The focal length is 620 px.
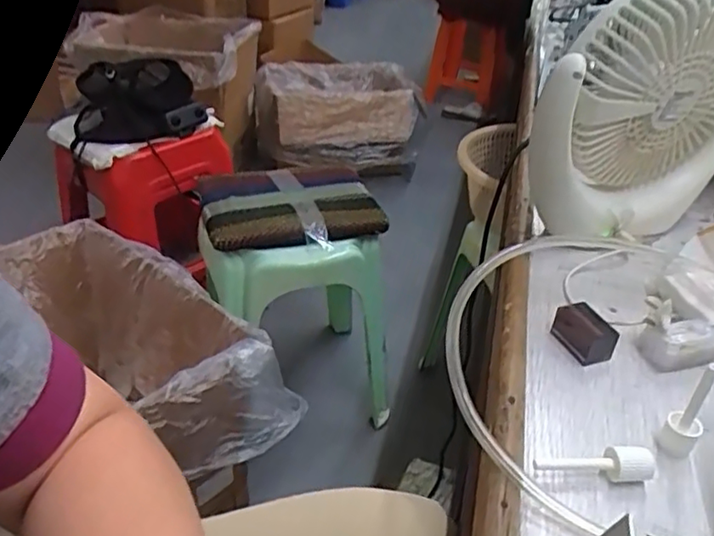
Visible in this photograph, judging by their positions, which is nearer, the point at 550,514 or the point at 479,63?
the point at 550,514

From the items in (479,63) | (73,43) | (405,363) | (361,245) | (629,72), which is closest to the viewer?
(629,72)

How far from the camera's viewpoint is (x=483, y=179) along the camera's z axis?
3.317ft

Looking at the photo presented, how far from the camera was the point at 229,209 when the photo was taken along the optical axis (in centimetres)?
109.5

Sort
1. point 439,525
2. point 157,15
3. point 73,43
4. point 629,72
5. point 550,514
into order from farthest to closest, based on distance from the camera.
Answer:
point 157,15 → point 73,43 → point 629,72 → point 439,525 → point 550,514

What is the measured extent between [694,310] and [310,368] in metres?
1.143

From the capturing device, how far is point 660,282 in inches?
19.02

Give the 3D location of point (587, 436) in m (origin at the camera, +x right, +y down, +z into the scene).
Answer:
(0.139, 0.102, 0.374)

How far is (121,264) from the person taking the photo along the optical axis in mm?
966

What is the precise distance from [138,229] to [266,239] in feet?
1.266

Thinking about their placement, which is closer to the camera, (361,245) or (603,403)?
(603,403)

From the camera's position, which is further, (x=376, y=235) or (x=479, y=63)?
(x=479, y=63)

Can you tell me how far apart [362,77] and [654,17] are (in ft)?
6.018

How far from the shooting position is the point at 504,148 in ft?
3.937

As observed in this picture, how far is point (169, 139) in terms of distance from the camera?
1320 mm

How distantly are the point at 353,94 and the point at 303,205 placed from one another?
119.3cm

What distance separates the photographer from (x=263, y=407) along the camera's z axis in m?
0.806

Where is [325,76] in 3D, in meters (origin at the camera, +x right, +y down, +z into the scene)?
(-0.117, -0.720, 2.338)

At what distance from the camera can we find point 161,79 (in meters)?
1.381

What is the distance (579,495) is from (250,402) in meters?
0.517

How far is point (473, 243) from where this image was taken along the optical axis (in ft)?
3.922

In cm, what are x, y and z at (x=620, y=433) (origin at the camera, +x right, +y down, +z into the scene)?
(16.1, 10.1, 37.7)

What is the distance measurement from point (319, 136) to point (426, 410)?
103.3cm
